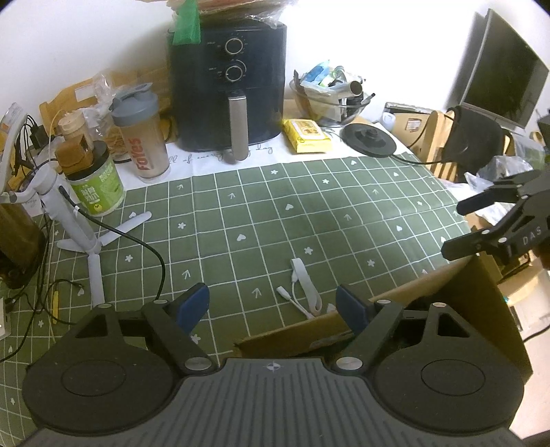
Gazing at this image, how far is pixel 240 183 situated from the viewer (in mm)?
495

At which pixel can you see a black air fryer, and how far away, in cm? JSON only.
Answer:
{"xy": [229, 83], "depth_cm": 41.9}

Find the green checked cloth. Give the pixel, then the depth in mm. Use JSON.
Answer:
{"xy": [309, 213], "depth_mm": 456}

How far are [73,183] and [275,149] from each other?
0.437 metres

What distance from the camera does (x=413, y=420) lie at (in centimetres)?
3.5

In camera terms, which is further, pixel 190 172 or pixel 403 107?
pixel 403 107

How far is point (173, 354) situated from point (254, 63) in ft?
1.608

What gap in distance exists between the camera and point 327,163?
55.4cm

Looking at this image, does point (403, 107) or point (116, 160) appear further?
point (403, 107)

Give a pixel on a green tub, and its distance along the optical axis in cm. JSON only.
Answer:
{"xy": [95, 187], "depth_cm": 37.1}

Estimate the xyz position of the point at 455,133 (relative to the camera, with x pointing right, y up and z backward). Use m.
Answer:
(0.533, 0.281, -0.564)

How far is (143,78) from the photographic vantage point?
0.604 meters

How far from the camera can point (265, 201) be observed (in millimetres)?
470

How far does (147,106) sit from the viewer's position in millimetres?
359

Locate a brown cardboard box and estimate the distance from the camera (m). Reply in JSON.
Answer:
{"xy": [457, 299], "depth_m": 0.237}

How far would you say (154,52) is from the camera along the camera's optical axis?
58.9cm

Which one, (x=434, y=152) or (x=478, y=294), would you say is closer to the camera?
(x=478, y=294)

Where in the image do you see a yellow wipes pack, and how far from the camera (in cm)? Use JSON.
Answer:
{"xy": [306, 136], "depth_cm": 55.0}

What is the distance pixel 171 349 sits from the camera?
6.5 centimetres

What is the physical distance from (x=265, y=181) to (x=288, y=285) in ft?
0.738

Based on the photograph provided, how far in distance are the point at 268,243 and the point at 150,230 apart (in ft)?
0.689

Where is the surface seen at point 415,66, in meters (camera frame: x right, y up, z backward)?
(0.603, 0.689, -0.793)

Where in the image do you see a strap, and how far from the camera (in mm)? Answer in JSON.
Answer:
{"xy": [310, 293], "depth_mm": 360}
